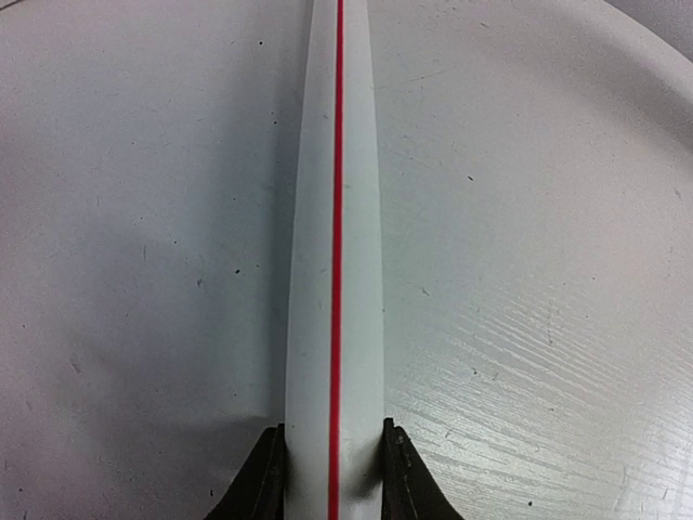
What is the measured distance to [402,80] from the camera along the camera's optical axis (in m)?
0.15

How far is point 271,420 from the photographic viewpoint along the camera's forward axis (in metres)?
0.10

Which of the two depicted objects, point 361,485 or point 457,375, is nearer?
point 361,485

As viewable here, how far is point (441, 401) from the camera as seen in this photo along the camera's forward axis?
104 millimetres

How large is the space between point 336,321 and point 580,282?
9.5cm

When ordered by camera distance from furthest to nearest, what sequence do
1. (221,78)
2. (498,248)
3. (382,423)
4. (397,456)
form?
(221,78)
(498,248)
(382,423)
(397,456)

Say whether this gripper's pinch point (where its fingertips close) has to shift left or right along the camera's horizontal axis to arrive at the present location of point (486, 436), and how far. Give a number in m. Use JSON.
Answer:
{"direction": "right", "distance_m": 0.047}

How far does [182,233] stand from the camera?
0.397ft

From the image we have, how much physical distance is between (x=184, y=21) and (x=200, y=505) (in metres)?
0.23

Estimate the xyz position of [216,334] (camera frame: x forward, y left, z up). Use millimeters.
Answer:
(109, 38, -25)

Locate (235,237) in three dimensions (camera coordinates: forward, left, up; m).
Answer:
(0.121, 0.034, 0.005)

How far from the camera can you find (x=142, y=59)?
0.16m

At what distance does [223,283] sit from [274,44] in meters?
0.12

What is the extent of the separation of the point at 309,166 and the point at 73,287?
0.10m

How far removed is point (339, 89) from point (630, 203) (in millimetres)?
146

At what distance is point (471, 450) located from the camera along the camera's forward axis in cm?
9.8

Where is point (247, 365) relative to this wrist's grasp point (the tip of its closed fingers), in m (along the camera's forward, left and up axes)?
(0.012, 0.028, 0.018)

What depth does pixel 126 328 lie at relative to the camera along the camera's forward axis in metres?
0.11

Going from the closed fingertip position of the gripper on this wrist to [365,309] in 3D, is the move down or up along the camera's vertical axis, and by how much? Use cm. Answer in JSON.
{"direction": "up", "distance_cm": 3.5}

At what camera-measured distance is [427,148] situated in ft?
0.46

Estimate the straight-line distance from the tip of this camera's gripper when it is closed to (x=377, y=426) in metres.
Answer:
0.01

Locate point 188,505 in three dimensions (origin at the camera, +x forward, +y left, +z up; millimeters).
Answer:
(88, 45, -77)

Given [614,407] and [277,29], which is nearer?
[614,407]

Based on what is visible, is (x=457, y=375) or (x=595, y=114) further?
(x=595, y=114)

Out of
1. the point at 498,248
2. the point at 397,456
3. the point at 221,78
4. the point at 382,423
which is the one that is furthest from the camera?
the point at 221,78

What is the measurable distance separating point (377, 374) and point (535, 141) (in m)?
0.12

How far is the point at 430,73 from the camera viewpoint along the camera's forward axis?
15.6 cm
